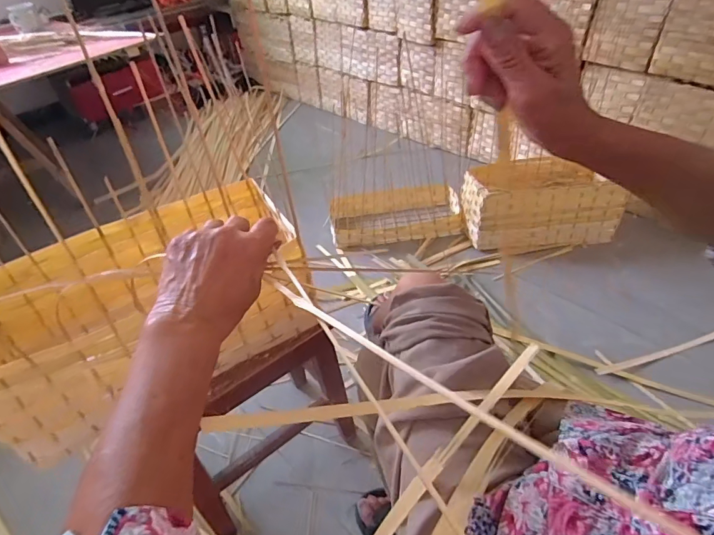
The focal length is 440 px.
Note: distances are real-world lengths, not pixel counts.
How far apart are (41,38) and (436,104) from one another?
159.7 centimetres

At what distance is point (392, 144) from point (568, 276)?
95.1 centimetres

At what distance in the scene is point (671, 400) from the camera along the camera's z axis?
3.078 feet

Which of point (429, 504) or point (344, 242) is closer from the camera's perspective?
point (429, 504)

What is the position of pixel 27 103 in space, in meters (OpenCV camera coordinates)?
(-1.677, -0.835, 2.194)

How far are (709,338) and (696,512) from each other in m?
1.089

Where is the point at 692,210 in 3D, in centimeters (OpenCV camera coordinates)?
(29.4, -5.0, 38.5)

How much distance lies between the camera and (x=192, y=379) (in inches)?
11.79

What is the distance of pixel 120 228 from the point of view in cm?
64.2

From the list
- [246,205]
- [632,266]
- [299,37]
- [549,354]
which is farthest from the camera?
[299,37]

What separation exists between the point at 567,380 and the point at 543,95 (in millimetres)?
854

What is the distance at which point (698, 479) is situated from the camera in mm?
252

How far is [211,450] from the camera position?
949 millimetres

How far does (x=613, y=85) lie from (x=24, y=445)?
1.572 metres

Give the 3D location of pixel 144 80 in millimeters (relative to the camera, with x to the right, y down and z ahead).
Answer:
(-1144, -1010, 2327)

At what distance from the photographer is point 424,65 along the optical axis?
172.3cm

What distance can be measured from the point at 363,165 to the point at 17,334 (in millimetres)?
1433

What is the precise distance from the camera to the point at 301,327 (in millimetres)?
686

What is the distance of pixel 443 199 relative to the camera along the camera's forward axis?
5.023ft

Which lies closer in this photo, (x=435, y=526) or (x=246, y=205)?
(x=435, y=526)

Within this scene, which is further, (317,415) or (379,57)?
(379,57)

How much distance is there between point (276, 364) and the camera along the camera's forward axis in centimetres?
68.7

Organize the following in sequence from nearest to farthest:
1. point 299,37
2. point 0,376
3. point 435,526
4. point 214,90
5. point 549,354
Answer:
point 435,526
point 0,376
point 549,354
point 299,37
point 214,90
